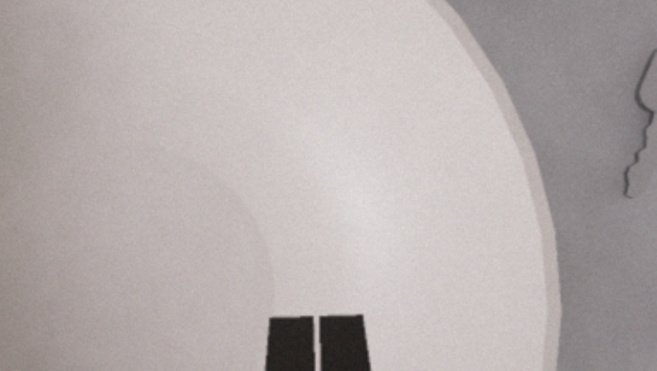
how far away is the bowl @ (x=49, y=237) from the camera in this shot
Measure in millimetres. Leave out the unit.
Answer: 246
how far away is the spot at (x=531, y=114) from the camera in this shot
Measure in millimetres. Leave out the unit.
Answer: 264
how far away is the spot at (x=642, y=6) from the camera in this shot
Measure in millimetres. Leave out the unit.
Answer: 269
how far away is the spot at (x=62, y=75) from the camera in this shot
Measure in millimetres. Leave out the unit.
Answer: 244
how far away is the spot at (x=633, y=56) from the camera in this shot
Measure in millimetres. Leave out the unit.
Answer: 268
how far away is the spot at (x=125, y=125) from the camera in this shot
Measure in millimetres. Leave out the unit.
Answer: 248
